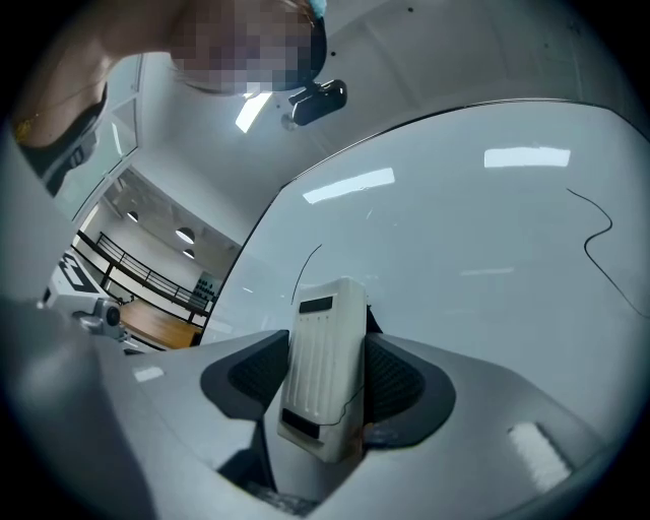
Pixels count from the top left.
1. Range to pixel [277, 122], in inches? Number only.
53.5
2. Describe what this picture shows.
A gripper with black jaws holds a pale ribbed object in front of a glossy white surface with thin dark curved lines on it, while a person with a pixelated face appears at the top and a room with a railing is visible at the left.
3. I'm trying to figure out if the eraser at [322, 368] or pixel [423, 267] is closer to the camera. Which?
eraser at [322, 368]
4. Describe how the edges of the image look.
The corners are dark and the view is curved, as if taken through a fisheye lens.
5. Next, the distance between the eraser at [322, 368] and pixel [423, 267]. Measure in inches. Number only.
4.1
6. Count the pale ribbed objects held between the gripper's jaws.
Just one.
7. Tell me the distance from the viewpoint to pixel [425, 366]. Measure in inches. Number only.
1.9
